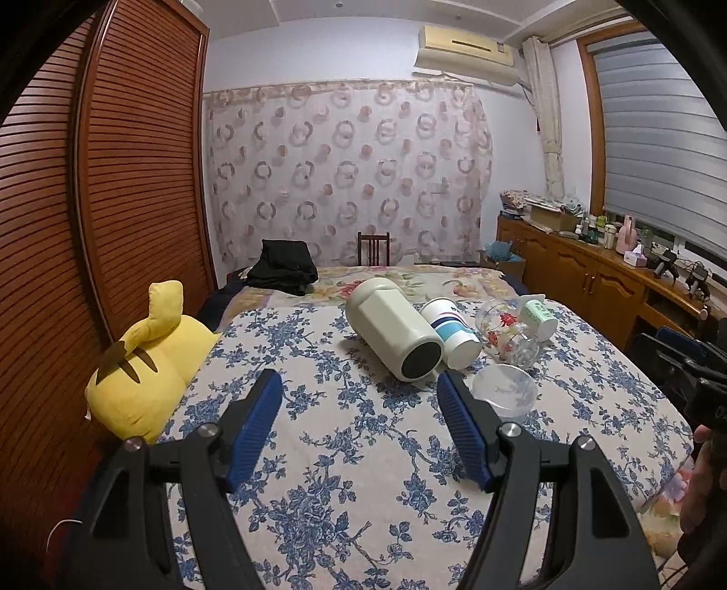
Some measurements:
How much deeper does the surface at (385, 167) sit in the image than the surface at (128, 241)?
A) 0.9 m
B) 1.3 m
Answer: B)
How far are the surface at (361, 290) and the surface at (364, 175) from each other?
A) 3.9 m
B) 1.8 m
Answer: B)
What's the 3D distance the surface at (128, 241) to the surface at (324, 146)?
A) 3.2 m
B) 1.6 m
Answer: B)
Which sits in front relative to the camera, the surface at (361, 290) or the surface at (364, 175)?
A) the surface at (364, 175)
B) the surface at (361, 290)
Answer: B)
Taking the surface at (211, 269) as the reference, how far behind it is the surface at (324, 146) in depth?
A) 2.2 m
B) 0.6 m
C) 0.3 m
D) 1.2 m
Answer: B)
Between the surface at (211, 269) and the surface at (477, 83), what's the distance?
A) 1.7 m
B) 2.4 m
Answer: B)
how far away is the surface at (477, 83) from the camera in this shot
A) 1.6 m
B) 3.6 m
Answer: A)
